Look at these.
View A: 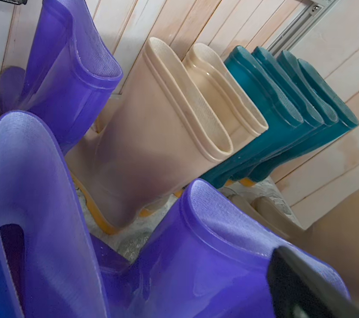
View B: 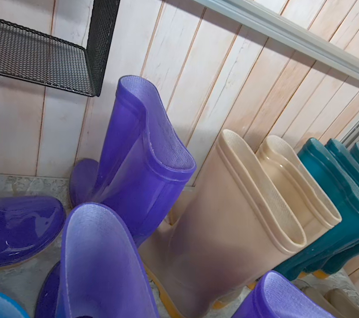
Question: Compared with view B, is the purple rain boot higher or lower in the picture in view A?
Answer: higher

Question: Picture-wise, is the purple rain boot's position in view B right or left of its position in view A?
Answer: right

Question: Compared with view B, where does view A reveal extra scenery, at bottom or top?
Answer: bottom

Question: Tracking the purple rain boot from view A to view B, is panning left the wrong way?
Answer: yes

